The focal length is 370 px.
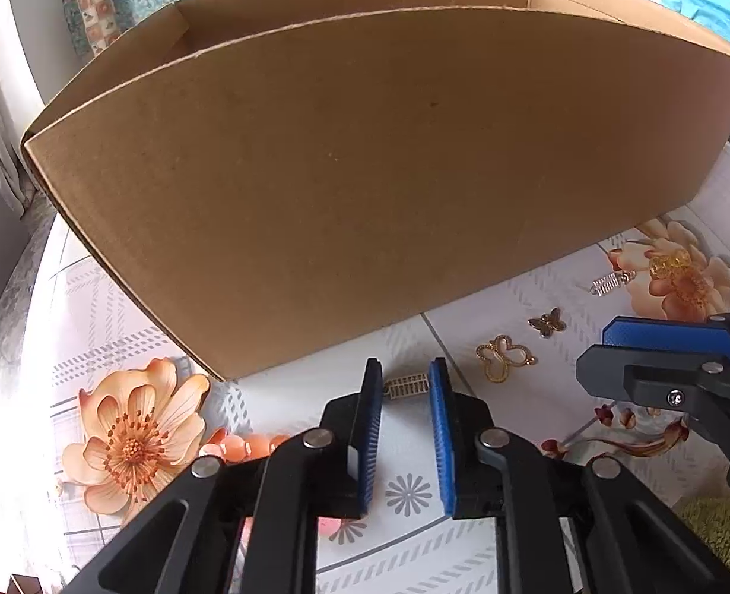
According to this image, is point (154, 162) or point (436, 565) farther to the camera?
point (436, 565)

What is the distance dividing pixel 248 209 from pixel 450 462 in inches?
2.81

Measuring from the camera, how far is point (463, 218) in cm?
10.2

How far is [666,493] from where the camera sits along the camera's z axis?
0.288 ft

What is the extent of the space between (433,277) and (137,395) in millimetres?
135

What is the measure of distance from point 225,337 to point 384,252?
0.188 ft

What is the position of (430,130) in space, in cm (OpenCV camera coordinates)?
(1.4, -3.6, 7.3)

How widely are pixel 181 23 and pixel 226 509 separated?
0.262 metres

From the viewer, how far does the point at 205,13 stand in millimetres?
174

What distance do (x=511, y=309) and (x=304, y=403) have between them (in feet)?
0.299

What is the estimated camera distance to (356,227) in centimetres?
9.1

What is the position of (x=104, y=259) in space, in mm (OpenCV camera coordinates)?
(-64, -8, 71)

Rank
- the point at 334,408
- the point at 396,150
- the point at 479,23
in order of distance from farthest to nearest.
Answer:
the point at 334,408 > the point at 396,150 > the point at 479,23

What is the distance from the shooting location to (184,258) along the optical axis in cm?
8.0

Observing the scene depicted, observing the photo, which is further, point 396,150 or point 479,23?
point 396,150

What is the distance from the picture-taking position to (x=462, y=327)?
0.141 meters

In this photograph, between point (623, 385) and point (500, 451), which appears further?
point (623, 385)

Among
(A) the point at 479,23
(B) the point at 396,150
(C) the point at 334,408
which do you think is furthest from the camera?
(C) the point at 334,408

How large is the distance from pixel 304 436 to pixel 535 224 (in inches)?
4.08

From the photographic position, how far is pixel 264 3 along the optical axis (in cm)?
18.4

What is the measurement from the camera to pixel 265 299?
0.103 metres

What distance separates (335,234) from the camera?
0.091 metres

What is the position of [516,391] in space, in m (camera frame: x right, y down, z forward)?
(0.055, 0.036, 0.124)
